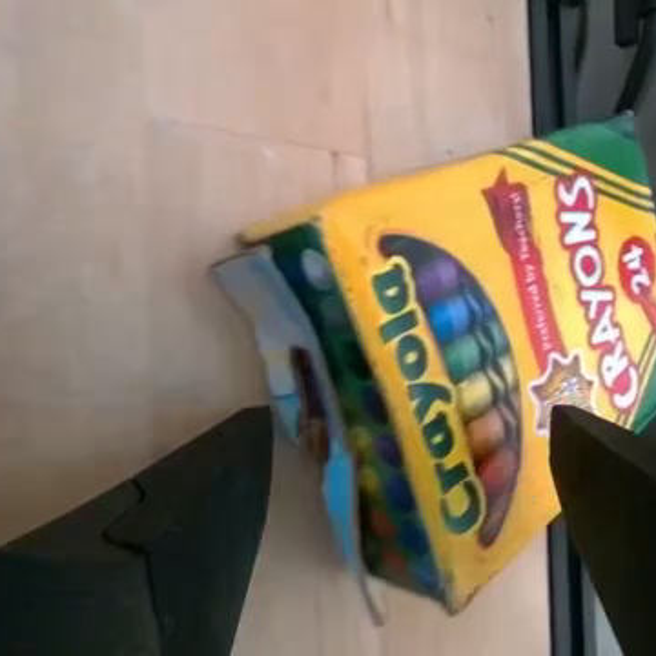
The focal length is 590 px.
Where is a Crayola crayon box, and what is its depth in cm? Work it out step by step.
Pixel: (476, 356)
Endpoints: (415, 173), (542, 526)
Size in the image = sqrt((542 - 415)**2 + (526 - 173)**2) = 375 px
True size ~ 7.0 cm
Distance from the camera = focal length * true size / size in the image = 590 * 7.0 / 375 = 11.0 cm
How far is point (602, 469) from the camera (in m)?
0.087
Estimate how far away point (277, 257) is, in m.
0.094
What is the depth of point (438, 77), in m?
0.139
